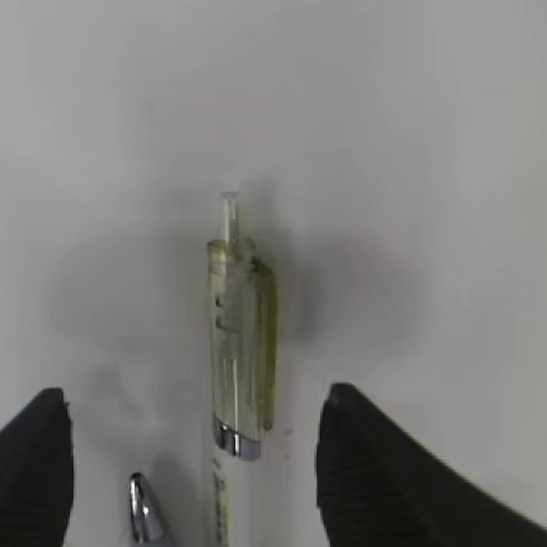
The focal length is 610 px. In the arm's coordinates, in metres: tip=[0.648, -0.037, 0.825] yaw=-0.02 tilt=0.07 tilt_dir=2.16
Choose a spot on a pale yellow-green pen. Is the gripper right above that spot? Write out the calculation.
Pale yellow-green pen: at (241, 410)
Where the gripper would land: (194, 338)
Error right in the picture: about 0.011 m
Error up in the picture: about -0.014 m
Picture right, in the arm's axes = (cos(yaw), sin(yaw)) = (cos(-0.02), sin(-0.02)) = (1.000, -0.020)
Picture up, in the arm's axes = (-sin(yaw), cos(yaw)) = (0.020, 1.000)
Move = error right * picture right + error up * picture up = 0.011 * (1.000, -0.020) + (-0.014) * (0.020, 1.000) = (0.011, -0.014) m
Goal = tip + move = (0.648, -0.037) + (0.011, -0.014) = (0.659, -0.051) m
Distance to move = sqrt(0.011^2 + (-0.014)^2) = 0.018 m
Lined up (within 0.02 m)? 0.018 < 0.02, so yes
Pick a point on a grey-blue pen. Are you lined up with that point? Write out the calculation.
Grey-blue pen: at (152, 541)
Where the gripper would land: (194, 338)
Error right in the picture: about -0.010 m
Error up in the picture: about -0.050 m
Picture right, in the arm's axes = (cos(yaw), sin(yaw)) = (cos(-0.02), sin(-0.02)) = (1.000, -0.020)
Picture up, in the arm's axes = (-sin(yaw), cos(yaw)) = (0.020, 1.000)
Move = error right * picture right + error up * picture up = -0.010 * (1.000, -0.020) + (-0.050) * (0.020, 1.000) = (-0.011, -0.050) m
Goal = tip + move = (0.648, -0.037) + (-0.011, -0.050) = (0.637, -0.087) m
Distance to move = sqrt((-0.011)^2 + (-0.050)^2) = 0.051 m
Lined up (within 0.02 m)? 0.051 >= 0.02, so no
